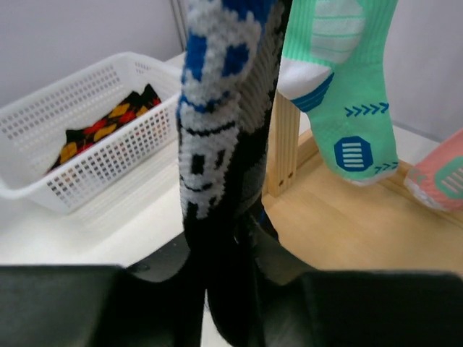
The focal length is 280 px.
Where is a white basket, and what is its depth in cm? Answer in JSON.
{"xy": [34, 123], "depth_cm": 54.5}
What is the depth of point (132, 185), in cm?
49.1
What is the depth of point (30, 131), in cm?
54.4
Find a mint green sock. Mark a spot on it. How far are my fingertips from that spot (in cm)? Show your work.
Where the fingertips would meet: at (224, 214), depth ~ 14.9 cm
Mint green sock: at (331, 76), depth ~ 27.1 cm
Ahead = object depth - fingertip depth = 27.1 - 14.9 = 12.2 cm
Right of the fingertips ~ 10.0 cm
Down from the fingertips ~ -11.6 cm
Total distance = sqrt(ahead**2 + right**2 + down**2) = sqrt(12.2**2 + 10.0**2 + (-11.6)**2) = 19.6 cm
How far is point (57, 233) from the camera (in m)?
0.439
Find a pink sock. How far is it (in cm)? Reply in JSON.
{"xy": [435, 181], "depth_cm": 31.7}
